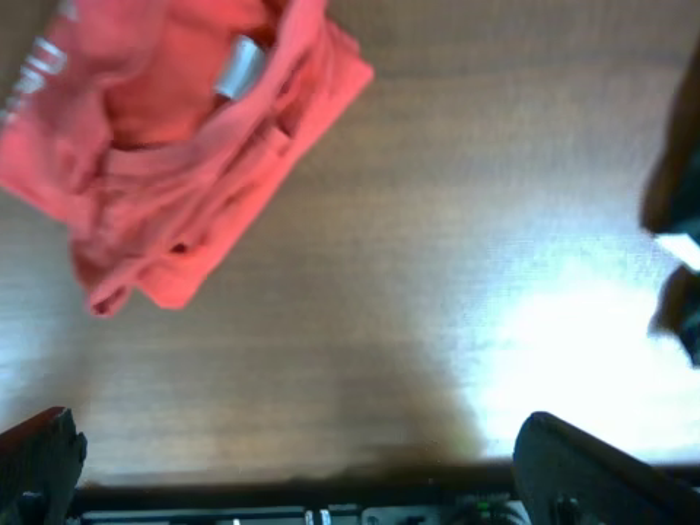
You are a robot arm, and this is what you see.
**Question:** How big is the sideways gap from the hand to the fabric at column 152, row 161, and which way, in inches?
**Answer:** Left by 3.2in.

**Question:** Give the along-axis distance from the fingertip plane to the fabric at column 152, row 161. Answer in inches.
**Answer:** Around 7.5in.

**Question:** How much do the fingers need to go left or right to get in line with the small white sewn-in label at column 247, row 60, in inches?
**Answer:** Left by 1.1in.

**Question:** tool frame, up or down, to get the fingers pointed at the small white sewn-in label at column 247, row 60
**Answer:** Up.

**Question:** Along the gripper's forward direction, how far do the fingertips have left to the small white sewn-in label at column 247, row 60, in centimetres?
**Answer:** Around 21.2cm.

